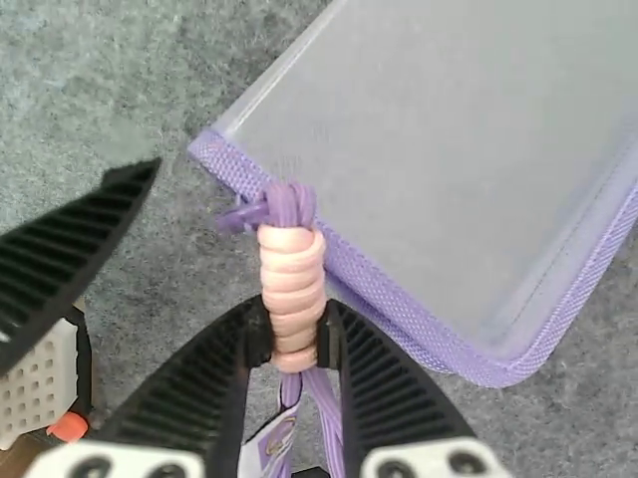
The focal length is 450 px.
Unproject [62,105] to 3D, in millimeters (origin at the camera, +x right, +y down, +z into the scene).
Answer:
(-117, -60, 212)

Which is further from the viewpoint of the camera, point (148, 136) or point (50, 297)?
point (148, 136)

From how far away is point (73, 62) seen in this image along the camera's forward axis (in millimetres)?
205

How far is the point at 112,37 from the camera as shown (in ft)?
0.664

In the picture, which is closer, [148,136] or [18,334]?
[18,334]

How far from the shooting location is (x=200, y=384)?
3.76 inches

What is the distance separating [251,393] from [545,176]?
19.7 cm

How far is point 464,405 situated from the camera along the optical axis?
0.263 metres

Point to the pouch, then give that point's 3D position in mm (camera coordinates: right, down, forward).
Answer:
(450, 169), at (65, -31, 218)

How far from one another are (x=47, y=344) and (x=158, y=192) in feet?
0.328

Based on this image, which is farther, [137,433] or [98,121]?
[98,121]

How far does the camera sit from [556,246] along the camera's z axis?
0.227m

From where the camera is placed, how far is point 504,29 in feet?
0.666

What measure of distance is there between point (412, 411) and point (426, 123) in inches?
6.10

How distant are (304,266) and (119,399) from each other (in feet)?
0.674

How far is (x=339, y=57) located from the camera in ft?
0.675

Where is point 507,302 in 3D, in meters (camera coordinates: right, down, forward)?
(0.100, 0.035, 0.234)

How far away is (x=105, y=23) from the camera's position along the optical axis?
201 millimetres
